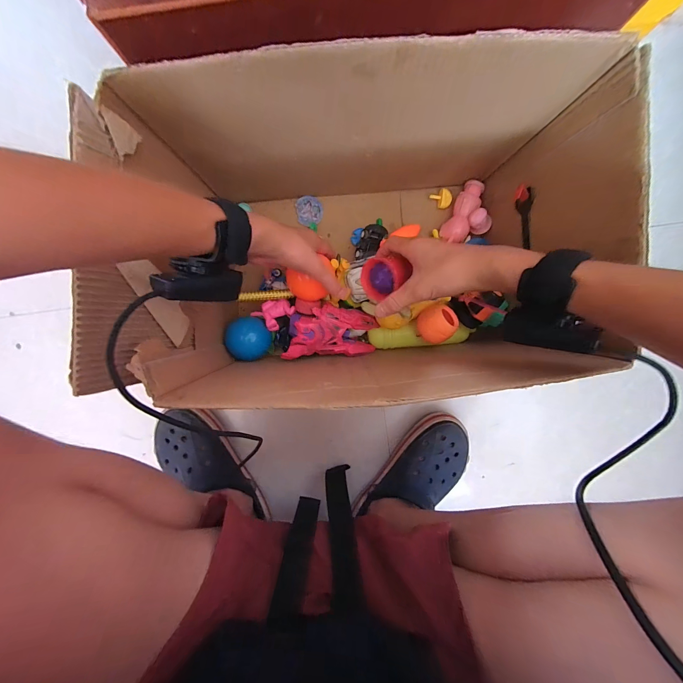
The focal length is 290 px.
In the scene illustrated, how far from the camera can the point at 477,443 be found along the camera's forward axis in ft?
1.682

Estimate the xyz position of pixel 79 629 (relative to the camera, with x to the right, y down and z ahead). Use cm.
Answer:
(-12.7, 13.9, 14.0)

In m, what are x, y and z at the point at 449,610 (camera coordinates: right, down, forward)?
(0.082, 0.202, 0.218)

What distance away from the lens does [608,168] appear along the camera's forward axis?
26.1 centimetres

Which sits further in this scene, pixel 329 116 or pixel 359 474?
pixel 359 474

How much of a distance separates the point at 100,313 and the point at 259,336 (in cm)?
19.1

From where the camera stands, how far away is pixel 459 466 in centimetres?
46.7

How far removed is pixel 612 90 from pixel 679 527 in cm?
33.1

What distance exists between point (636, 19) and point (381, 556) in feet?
2.592

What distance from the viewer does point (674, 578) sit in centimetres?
14.4

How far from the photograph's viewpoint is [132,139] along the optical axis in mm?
245

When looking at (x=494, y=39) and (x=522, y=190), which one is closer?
(x=494, y=39)

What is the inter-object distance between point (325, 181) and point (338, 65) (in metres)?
0.185

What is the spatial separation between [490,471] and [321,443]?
30.1 cm

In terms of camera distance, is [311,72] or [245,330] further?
[245,330]

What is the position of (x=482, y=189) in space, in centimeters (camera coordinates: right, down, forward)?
(21.6, -23.2, 44.3)

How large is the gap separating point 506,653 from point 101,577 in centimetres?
24.5

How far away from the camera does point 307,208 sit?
1.508ft

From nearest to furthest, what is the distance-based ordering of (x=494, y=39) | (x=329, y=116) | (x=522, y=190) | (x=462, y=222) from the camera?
(x=494, y=39) → (x=329, y=116) → (x=522, y=190) → (x=462, y=222)

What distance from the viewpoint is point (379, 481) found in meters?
0.475

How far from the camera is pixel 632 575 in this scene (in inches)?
6.20

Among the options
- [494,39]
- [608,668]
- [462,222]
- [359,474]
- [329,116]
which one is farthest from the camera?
[359,474]

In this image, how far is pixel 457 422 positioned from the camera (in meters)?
0.464
